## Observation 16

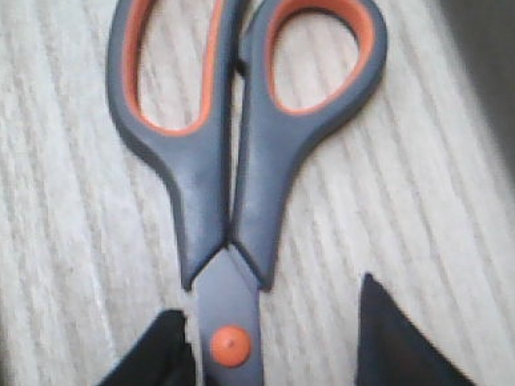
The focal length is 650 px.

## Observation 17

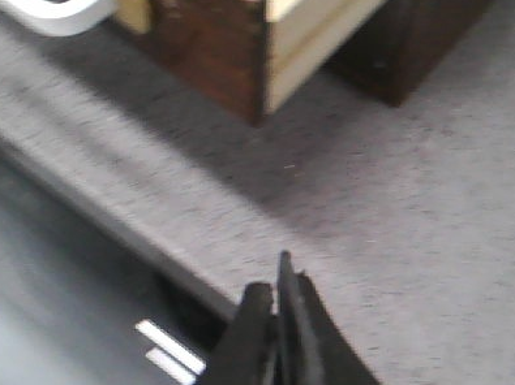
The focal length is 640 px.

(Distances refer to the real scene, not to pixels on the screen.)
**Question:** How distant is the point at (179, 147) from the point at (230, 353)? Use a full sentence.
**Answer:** Measured point to point, the point at (230, 353) and the point at (179, 147) are 332 millimeters apart.

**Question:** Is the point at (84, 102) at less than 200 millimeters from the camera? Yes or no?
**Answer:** no

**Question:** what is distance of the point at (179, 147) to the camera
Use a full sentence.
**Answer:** The camera is separated from the point at (179, 147) by 413 millimeters.

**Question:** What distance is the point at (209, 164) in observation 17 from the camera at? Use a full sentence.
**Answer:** The point at (209, 164) in observation 17 has a depth from the camera of 407 millimeters.

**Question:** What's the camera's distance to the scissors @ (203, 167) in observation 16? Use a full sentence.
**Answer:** From the lens, the scissors @ (203, 167) in observation 16 is about 174 millimeters away.

